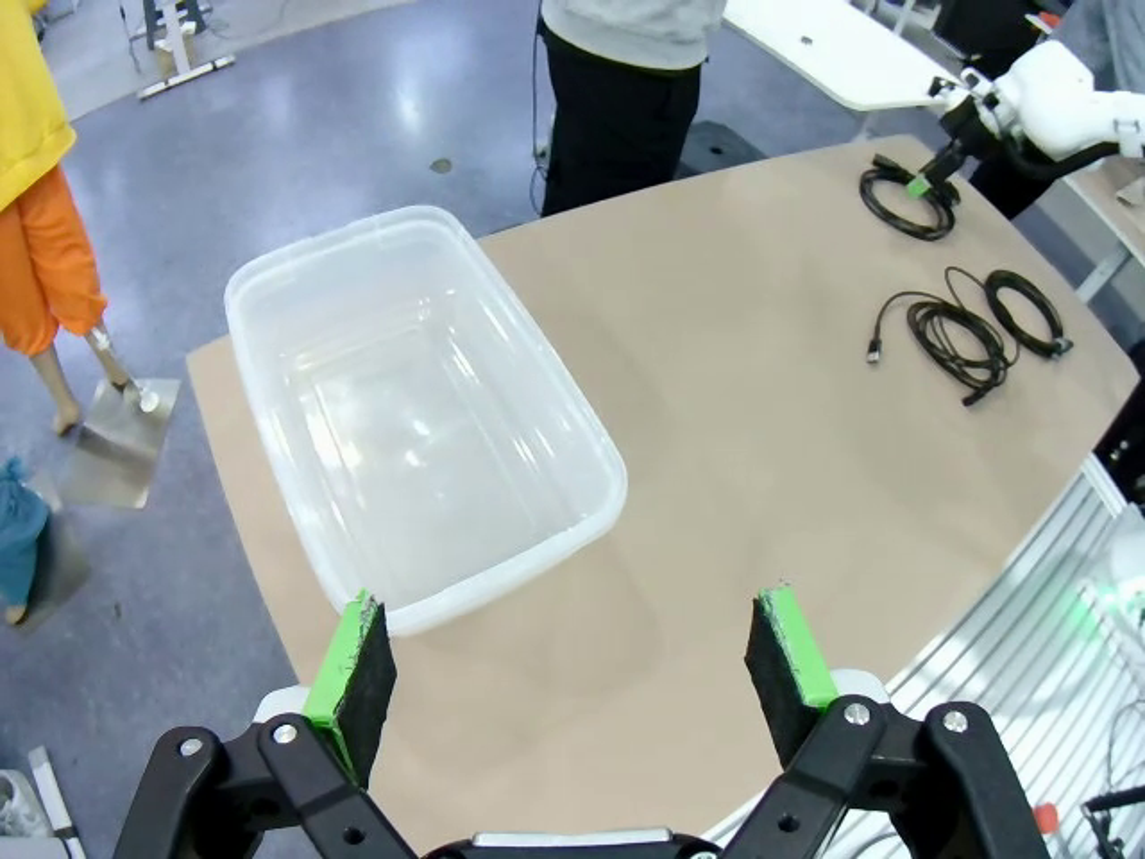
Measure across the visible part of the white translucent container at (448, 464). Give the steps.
Actual size ≈ 21.1 cm
Edges: (274, 472), (553, 352)
Size in pixels = sqrt((553 - 274)^2 + (472 - 352)^2) = 304 px
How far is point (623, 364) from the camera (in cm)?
62.0
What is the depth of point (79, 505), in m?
1.315
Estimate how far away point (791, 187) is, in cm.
81.5
